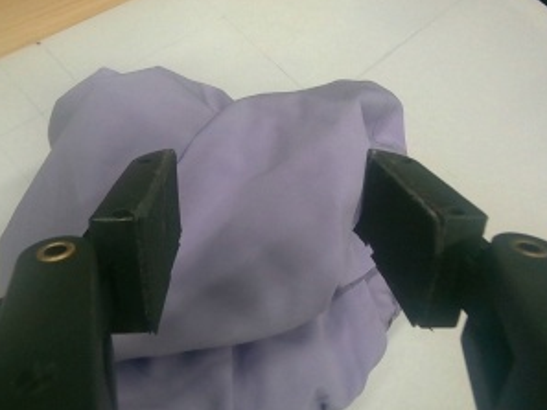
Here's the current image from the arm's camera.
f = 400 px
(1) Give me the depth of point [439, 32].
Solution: 35 cm
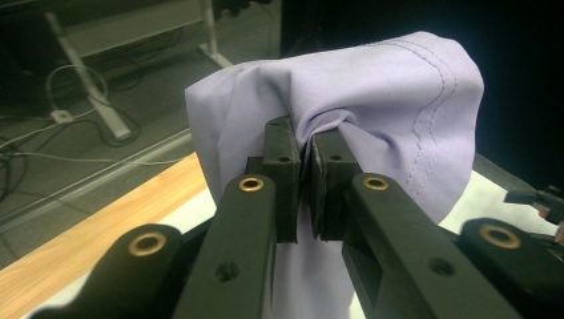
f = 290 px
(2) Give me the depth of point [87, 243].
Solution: 46 cm
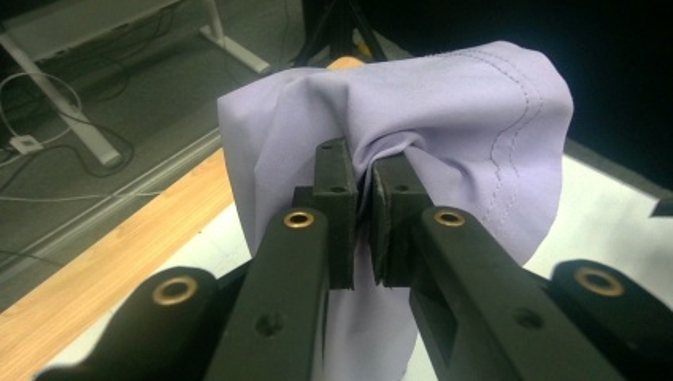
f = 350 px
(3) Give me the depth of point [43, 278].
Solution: 104 cm
